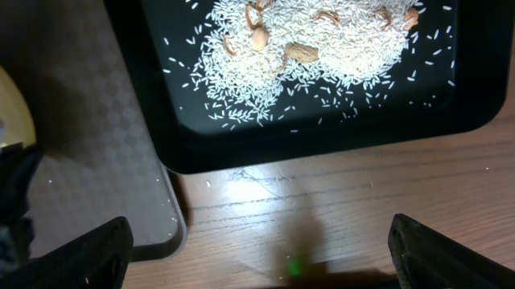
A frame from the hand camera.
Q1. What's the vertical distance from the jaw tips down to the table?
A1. roughly 16.2cm

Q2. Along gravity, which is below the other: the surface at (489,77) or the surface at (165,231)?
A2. the surface at (165,231)

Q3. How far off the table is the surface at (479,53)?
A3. roughly 1.7cm

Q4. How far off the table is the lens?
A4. roughly 23.7cm

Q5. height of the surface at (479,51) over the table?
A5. roughly 1.7cm

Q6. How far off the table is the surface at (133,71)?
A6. roughly 2.2cm

